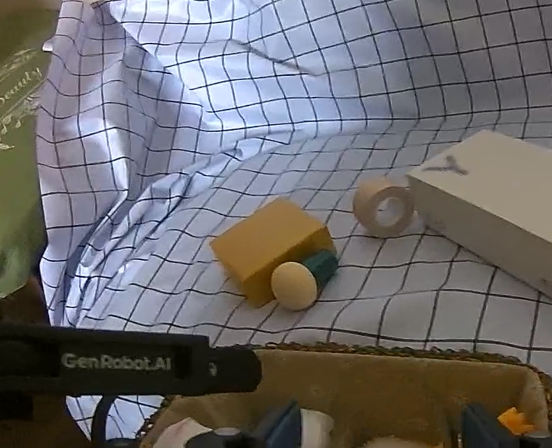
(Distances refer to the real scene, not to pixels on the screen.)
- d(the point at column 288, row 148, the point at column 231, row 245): 0.237 m
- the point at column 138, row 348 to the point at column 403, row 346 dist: 0.216 m
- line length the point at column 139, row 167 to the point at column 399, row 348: 0.446 m
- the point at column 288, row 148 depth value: 0.641 m
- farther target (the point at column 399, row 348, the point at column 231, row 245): the point at column 231, row 245
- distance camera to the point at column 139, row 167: 0.623 m
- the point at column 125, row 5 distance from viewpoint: 0.676 m
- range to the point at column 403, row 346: 0.311 m
